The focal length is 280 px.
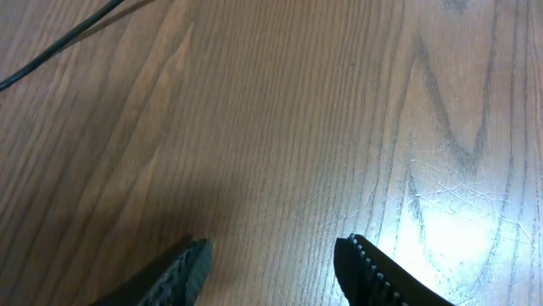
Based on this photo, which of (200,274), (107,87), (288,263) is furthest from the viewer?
(107,87)

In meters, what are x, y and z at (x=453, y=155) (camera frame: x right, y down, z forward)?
(0.133, 0.001, 0.202)

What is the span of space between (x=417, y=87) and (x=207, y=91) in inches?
6.35

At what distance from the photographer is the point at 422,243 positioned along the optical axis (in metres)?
0.19

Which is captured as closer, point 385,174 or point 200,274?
point 200,274

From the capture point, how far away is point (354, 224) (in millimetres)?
188

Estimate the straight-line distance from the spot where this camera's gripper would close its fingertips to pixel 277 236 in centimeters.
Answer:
9.1

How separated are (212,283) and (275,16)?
0.20m

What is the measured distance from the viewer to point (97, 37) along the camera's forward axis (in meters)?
0.21

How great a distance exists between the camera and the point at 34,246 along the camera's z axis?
0.17 m

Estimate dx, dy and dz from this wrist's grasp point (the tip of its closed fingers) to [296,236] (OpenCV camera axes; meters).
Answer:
(0.016, 0.022, 0.089)

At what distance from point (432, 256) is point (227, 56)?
0.670ft

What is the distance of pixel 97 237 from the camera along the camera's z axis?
0.18 m

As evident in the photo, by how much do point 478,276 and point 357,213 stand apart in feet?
0.30

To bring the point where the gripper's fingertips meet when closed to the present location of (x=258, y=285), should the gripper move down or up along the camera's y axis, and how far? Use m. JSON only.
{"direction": "down", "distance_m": 0.051}

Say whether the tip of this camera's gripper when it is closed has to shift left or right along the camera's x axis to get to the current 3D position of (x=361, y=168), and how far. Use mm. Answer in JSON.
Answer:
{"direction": "right", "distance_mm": 63}

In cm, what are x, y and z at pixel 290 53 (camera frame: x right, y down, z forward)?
(1.3, -7.7, 21.4)

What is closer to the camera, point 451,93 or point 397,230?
point 397,230

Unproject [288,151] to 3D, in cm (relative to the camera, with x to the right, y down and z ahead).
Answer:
(1.1, -0.1, 19.7)

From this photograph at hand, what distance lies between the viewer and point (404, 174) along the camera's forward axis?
0.20 m

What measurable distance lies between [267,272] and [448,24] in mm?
242

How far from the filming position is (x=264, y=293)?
0.18m

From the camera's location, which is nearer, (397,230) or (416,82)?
(397,230)

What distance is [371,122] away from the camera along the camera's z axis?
0.20 m

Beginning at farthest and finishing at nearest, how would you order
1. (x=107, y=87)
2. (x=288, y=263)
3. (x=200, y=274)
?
(x=107, y=87)
(x=288, y=263)
(x=200, y=274)

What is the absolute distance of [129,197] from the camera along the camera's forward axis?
18.5cm

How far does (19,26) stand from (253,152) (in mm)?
204
